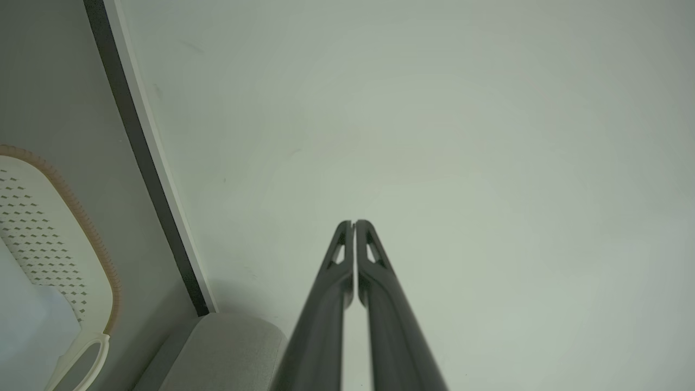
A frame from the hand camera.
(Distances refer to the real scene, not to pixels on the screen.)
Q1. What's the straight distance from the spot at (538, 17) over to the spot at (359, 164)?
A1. About 43.5 cm

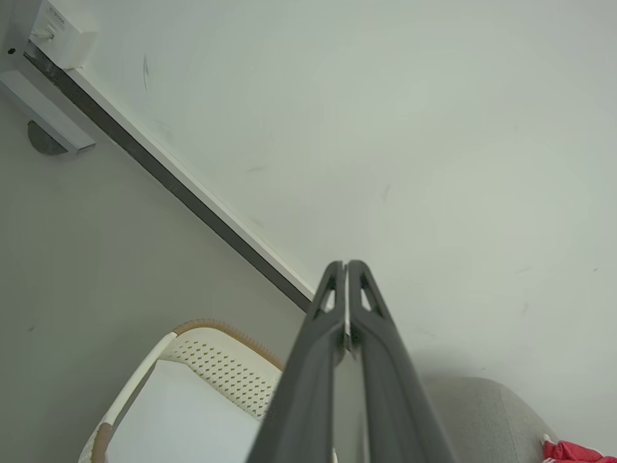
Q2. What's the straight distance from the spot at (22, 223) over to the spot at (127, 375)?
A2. About 27.9 cm

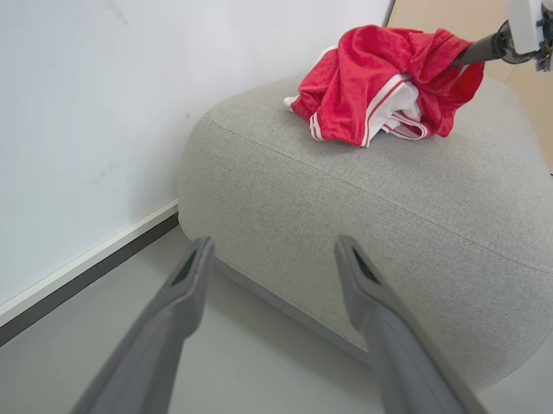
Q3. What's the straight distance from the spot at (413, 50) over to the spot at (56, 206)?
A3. About 53.8 cm

